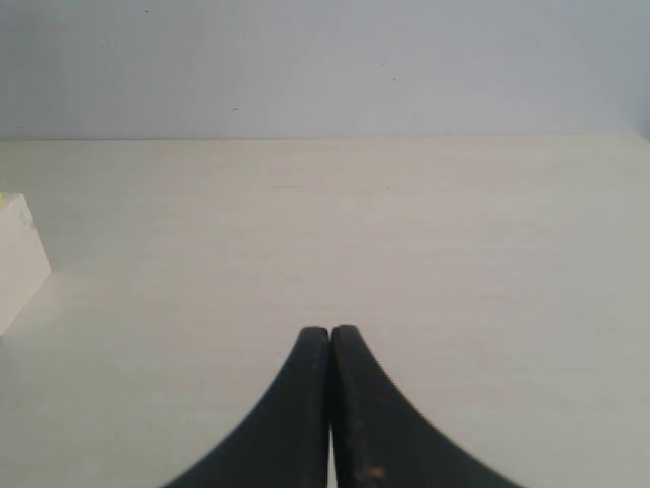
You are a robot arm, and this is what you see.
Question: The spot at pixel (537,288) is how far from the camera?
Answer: 42.6cm.

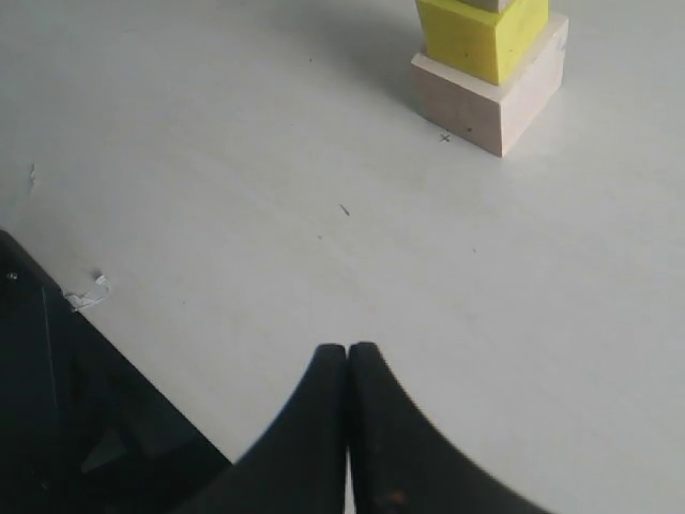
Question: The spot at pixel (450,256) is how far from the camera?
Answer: 42.0cm.

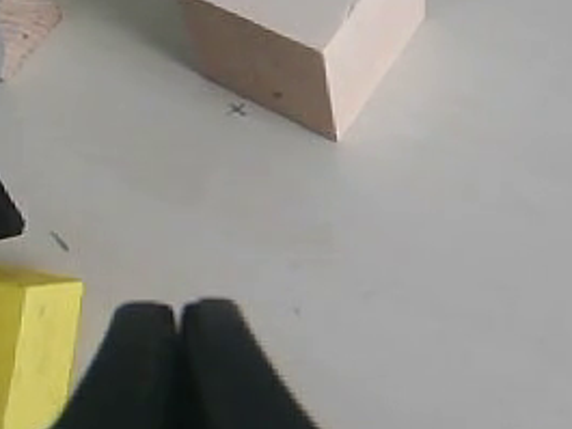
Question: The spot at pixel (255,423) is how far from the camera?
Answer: 9.2cm.

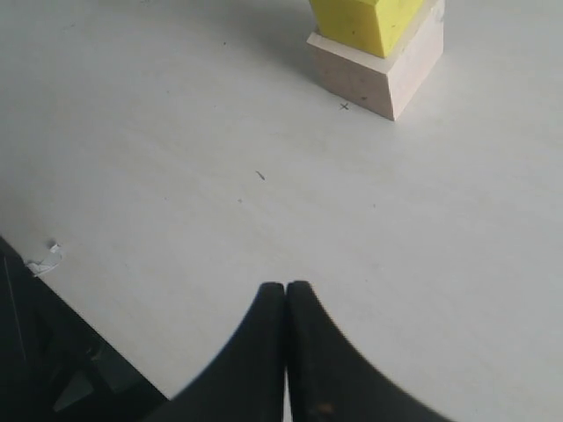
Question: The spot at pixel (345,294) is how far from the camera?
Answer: 37.2cm.

